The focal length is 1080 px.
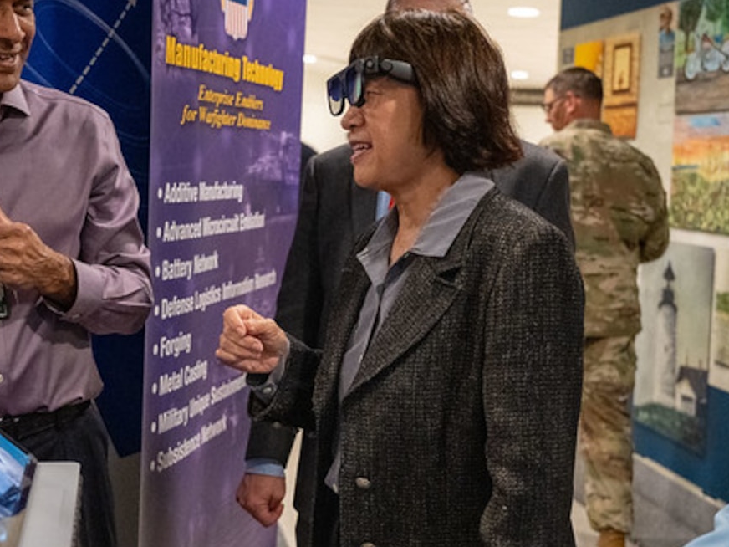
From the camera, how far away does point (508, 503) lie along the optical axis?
4.65ft

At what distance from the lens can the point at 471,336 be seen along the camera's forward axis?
1514 millimetres

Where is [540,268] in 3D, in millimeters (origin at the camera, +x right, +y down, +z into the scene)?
(241, -7, 1470)

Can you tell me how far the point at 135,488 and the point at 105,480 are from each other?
0.67 metres

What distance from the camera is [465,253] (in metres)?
1.53

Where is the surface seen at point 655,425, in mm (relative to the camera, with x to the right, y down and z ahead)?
(1596, 834, 5878)

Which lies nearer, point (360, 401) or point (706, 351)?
point (360, 401)

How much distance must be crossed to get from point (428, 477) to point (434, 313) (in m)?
0.23

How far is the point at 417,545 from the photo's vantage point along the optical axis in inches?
59.8

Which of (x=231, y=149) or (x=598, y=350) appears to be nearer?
(x=231, y=149)

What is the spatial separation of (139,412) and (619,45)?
4.70m

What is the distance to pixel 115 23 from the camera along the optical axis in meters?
2.56

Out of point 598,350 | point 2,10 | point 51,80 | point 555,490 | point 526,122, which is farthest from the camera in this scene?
point 526,122

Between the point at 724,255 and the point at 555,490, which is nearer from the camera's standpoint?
the point at 555,490

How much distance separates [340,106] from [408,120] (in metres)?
0.15

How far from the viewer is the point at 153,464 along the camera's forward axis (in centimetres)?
247

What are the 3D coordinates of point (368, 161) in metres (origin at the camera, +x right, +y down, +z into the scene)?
(0.01, -0.17, 1.68)

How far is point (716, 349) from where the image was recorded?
17.3 feet

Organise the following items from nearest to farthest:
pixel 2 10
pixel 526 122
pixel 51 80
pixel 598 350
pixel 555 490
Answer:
pixel 555 490 < pixel 2 10 < pixel 51 80 < pixel 598 350 < pixel 526 122

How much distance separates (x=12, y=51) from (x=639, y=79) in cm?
497

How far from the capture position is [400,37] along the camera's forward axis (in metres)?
1.66

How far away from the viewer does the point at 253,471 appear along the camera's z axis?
2.24m

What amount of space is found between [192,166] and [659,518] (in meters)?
3.91
